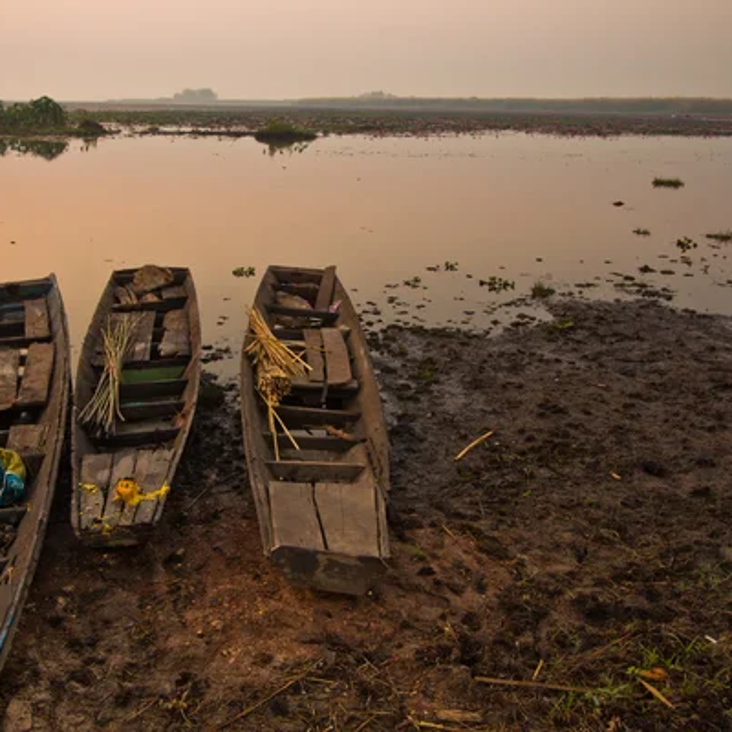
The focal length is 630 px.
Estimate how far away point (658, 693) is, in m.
4.602
